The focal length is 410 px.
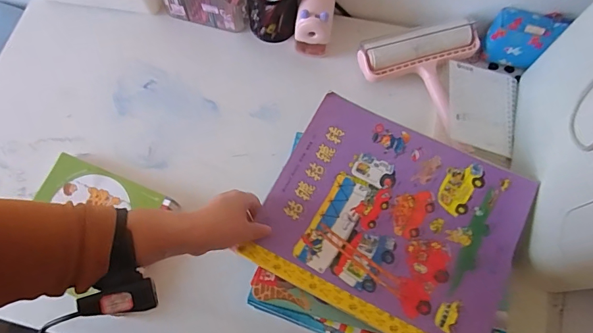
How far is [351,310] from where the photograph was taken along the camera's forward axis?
45.3 cm

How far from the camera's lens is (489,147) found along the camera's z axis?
0.620 meters

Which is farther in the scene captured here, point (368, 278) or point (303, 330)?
point (303, 330)

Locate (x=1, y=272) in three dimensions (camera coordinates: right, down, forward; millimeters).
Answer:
(-245, 88, 326)

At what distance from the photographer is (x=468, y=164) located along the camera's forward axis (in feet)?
1.763

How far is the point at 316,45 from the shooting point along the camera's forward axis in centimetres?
66.8

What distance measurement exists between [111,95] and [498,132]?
61.0 centimetres

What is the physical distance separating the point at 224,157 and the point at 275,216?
16.3 cm

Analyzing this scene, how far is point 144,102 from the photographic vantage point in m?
0.663

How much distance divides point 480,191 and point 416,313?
0.175 meters

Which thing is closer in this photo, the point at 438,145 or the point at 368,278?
the point at 368,278

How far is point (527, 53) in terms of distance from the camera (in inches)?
25.84

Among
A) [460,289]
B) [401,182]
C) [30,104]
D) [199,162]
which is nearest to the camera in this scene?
[460,289]

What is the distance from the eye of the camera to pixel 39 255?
1.113 ft

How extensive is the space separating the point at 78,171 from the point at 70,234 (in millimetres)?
270

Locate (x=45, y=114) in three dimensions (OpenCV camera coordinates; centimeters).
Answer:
(-41.9, -8.7, 66.4)

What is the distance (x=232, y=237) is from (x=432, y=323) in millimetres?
233

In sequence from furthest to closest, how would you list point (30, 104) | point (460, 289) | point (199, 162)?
point (30, 104), point (199, 162), point (460, 289)

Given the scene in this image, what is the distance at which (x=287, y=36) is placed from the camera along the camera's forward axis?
709mm

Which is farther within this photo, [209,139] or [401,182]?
[209,139]

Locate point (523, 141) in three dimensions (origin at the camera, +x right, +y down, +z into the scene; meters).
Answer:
(0.325, -0.035, 0.619)

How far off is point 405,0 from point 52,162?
0.614 meters

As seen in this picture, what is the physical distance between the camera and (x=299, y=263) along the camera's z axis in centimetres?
48.5
